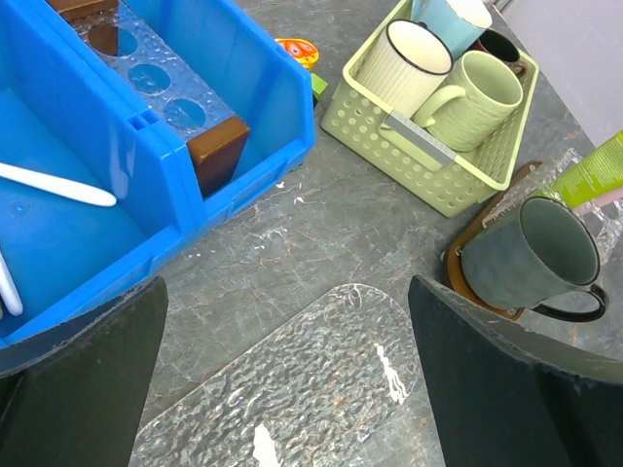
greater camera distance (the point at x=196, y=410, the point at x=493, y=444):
the point at x=196, y=410
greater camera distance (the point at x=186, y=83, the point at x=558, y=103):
the point at x=558, y=103
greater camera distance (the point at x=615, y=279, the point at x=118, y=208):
the point at x=615, y=279
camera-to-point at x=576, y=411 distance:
6.3 cm
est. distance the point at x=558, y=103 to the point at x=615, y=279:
33.5 cm
